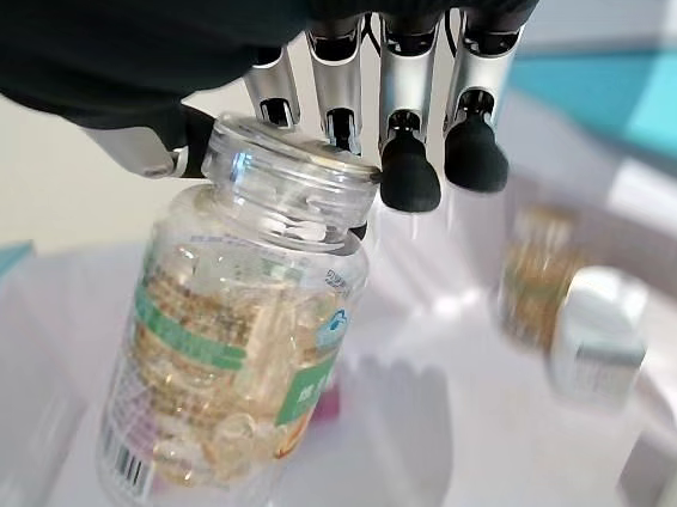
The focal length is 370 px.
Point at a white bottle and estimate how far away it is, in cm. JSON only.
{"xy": [599, 348], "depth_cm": 20.8}
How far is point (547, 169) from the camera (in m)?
0.247
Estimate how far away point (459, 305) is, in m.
0.273
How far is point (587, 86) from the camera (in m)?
0.203
